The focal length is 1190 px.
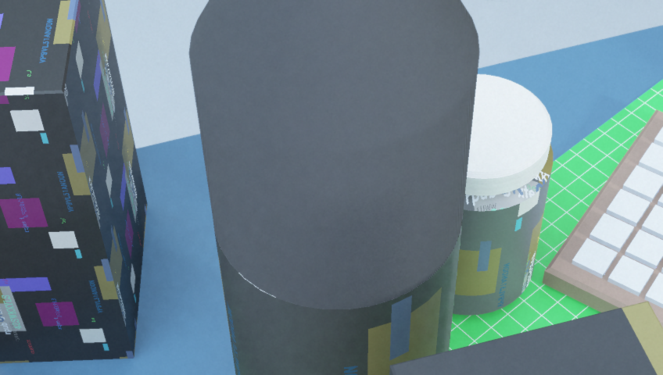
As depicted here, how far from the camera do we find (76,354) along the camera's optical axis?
0.560 metres

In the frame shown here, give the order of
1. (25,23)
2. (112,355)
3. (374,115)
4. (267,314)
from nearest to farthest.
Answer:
(374,115), (267,314), (25,23), (112,355)

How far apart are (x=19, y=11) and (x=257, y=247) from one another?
151 millimetres

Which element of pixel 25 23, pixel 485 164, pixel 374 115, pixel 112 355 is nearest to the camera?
pixel 374 115

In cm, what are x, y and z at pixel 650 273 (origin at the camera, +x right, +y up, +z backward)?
(15.2, -4.1, -57.0)

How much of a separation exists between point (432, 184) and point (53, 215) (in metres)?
0.187

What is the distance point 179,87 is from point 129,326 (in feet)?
4.074

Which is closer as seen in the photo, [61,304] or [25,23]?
[25,23]

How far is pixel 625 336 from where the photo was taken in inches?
14.56

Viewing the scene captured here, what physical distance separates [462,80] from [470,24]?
2.2 cm

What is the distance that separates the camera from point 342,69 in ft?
1.067

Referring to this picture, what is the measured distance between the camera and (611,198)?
0.604 metres

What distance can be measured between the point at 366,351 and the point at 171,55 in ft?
4.751

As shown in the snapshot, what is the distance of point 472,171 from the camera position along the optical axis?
498mm

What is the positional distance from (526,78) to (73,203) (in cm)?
30.5

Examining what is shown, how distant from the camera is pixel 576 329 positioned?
372 millimetres

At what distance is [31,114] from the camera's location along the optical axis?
438 millimetres

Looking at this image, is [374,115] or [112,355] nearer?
[374,115]

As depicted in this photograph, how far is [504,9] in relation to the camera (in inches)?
73.59

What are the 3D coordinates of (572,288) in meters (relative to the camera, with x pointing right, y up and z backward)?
(0.116, -0.049, -0.575)

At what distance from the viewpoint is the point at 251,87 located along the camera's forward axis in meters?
0.334

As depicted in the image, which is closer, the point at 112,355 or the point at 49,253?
the point at 49,253

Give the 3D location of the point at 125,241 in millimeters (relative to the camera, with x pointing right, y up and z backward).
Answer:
(-95, -25, -552)
